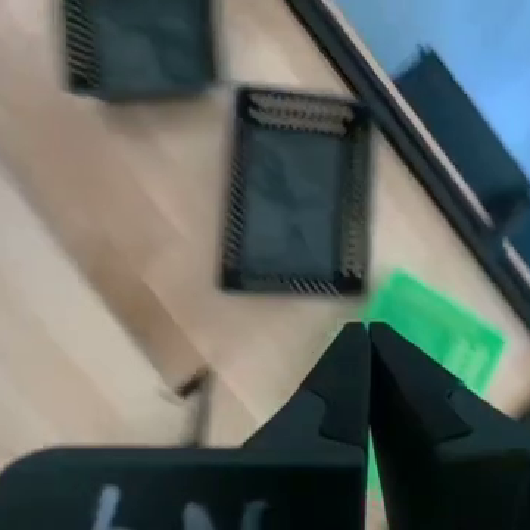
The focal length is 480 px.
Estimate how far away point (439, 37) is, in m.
1.328
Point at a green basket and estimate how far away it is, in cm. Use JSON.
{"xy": [439, 326], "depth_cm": 40.1}
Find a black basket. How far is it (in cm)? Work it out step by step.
Location: (295, 251)
Edge pixels: (293, 292), (305, 96)
Size in the image = √((305 − 293)² + (292 − 96)²) = 196 px
Real size ≈ 15.5 cm
Distance = focal length × real size ÷ size in the image = 480 × 15.5 ÷ 196 = 38.0 cm
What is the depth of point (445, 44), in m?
1.330
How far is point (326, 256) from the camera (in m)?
0.415
